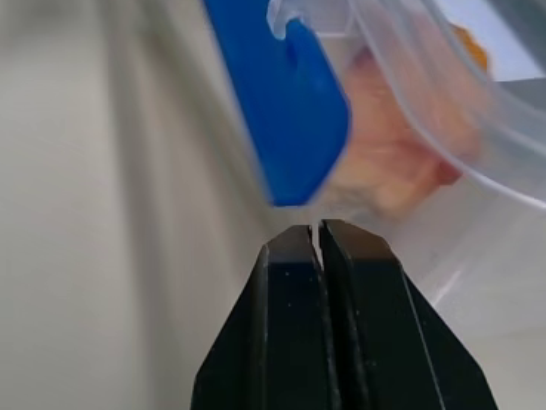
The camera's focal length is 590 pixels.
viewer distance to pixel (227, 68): 121 millimeters
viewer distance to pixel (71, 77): 195 millimeters
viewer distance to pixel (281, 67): 104 millimeters
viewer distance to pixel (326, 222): 87 millimeters
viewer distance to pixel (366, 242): 80 millimeters
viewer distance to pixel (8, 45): 201 millimeters
